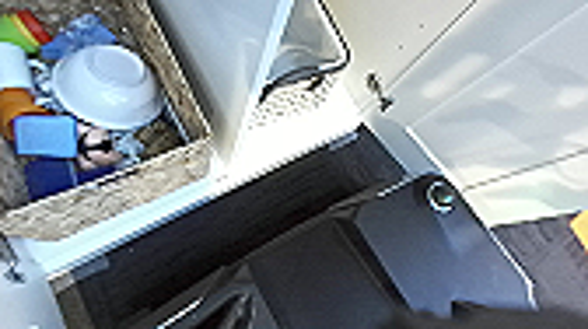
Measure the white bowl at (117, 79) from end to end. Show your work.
Actual size ≈ 14.7 cm
Opposite edges: (80, 117), (139, 58)
Size in pixels = √((139 − 80)² + (117 − 58)²) = 83 px
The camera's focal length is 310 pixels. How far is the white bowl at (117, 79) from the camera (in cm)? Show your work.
Depth = focal length × actual size ÷ size in pixels = 310 × 14.7 ÷ 83 = 54.9 cm
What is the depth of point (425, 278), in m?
0.521
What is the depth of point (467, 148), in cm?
66.4
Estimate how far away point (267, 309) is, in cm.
45.1
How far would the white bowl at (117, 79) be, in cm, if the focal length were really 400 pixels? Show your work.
Depth = focal length × actual size ÷ size in pixels = 400 × 14.7 ÷ 83 = 70.8 cm
